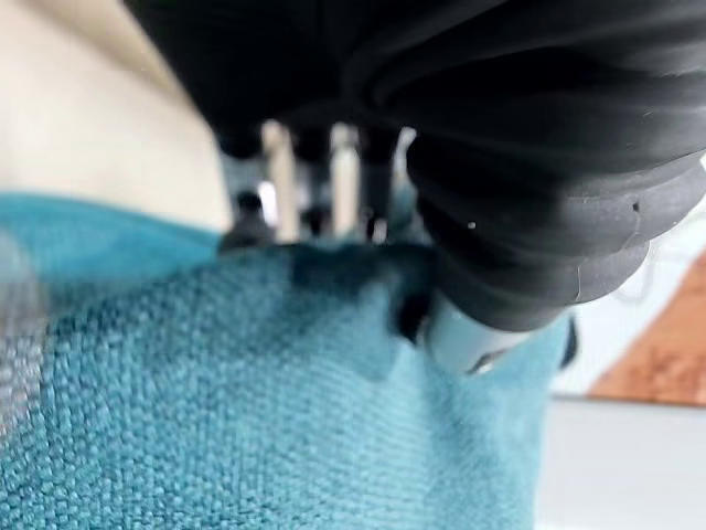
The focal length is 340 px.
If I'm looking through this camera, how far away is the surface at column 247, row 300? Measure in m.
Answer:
Approximately 0.087 m.
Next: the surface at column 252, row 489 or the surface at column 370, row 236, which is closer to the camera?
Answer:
The surface at column 252, row 489.
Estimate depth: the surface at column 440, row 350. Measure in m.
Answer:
Approximately 0.094 m.
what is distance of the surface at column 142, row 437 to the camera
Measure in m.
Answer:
Approximately 0.075 m.
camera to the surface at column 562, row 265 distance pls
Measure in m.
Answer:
Approximately 0.068 m.
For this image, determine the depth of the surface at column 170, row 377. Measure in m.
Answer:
Approximately 0.079 m.
